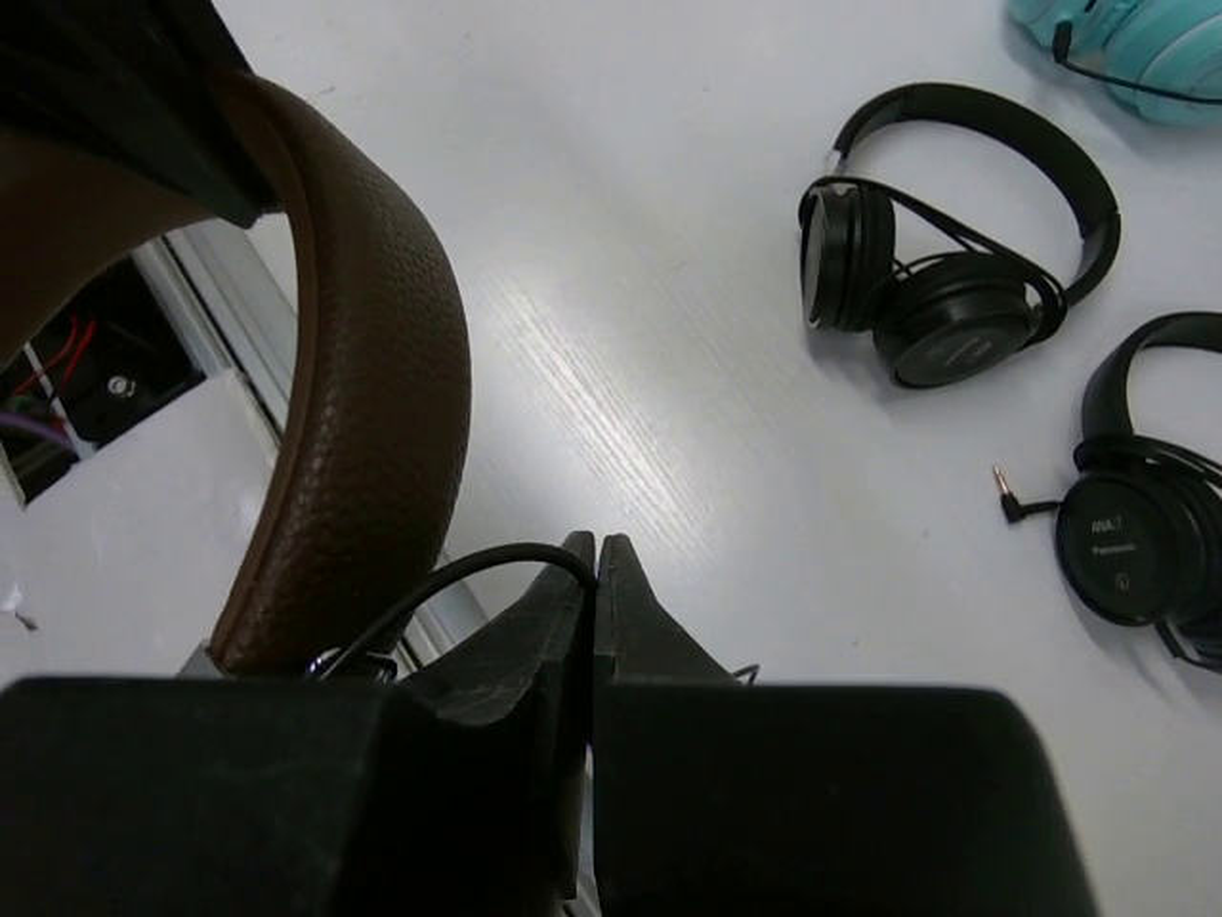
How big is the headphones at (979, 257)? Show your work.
Real size ≈ 13.5 cm
Endpoints: (831, 155), (1064, 316)
Apparent size = √((1064 − 831)² + (316 − 155)²) = 283 px
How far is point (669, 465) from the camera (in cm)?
37.4
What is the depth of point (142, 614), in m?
0.37
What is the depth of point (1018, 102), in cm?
41.1
